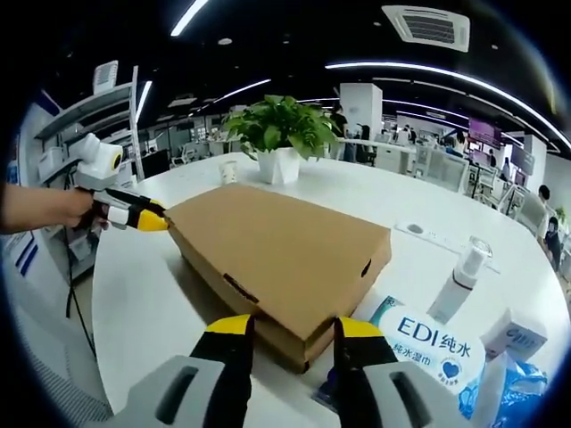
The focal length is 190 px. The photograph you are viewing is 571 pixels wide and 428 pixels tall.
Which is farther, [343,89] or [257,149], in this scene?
[343,89]

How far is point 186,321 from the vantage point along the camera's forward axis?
0.187 meters

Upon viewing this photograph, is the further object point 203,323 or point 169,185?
point 169,185

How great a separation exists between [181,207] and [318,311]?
9.65 inches

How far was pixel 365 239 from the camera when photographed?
6.33 inches

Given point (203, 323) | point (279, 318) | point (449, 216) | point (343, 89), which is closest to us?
point (279, 318)

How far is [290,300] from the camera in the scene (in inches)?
4.29

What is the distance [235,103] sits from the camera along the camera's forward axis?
534.4 cm

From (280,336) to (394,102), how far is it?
7.279 metres

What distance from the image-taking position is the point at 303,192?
56.2 centimetres

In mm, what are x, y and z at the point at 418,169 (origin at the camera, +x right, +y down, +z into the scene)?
(1458, -701, 1757)

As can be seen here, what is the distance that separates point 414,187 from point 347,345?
30.19 inches

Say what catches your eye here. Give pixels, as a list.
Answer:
- water pack (437,343)
- bottle (464,272)

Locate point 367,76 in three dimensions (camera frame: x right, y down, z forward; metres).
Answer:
(2.007, -4.198, 3.553)

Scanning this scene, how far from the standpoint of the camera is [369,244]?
0.154 metres

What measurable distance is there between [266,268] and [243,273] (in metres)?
0.017

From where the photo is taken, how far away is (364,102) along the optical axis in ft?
13.794

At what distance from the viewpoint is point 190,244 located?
0.166 m
